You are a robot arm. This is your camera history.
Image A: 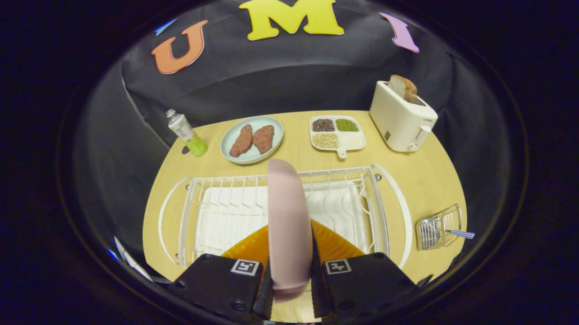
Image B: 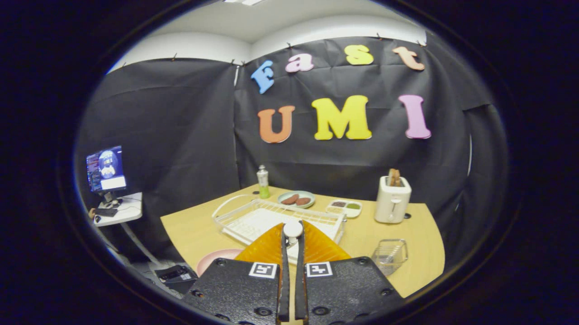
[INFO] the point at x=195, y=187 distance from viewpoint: 86.8 centimetres.
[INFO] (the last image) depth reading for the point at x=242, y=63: 98.6 centimetres.
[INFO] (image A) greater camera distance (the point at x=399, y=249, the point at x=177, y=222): The point at x=177, y=222.
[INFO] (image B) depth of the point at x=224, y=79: 89.7 centimetres.
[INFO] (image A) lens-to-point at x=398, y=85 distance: 26.4 centimetres.
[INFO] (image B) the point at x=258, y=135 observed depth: 106.5 centimetres.
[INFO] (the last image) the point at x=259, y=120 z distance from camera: 104.4 centimetres.
